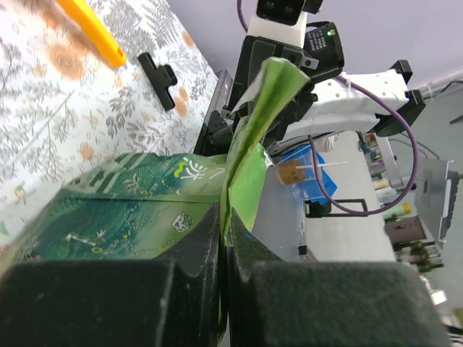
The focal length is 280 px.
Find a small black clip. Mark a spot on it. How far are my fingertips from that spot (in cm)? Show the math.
Where the fingertips would meet: pixel (223, 210), depth ≈ 14.9 cm
Small black clip: pixel (158, 76), depth ≈ 46.9 cm
Forward = object depth − fingertip depth = 46.9 − 14.9 = 32.0 cm
Right of the fingertips ≈ -11.1 cm
Down from the fingertips ≈ -18.3 cm
Distance = √(forward² + right² + down²) = √(32.0² + (-11.1)² + (-18.3)²) = 38.5 cm
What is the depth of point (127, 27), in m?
0.475
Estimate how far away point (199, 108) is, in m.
0.603
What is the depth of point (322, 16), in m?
0.649
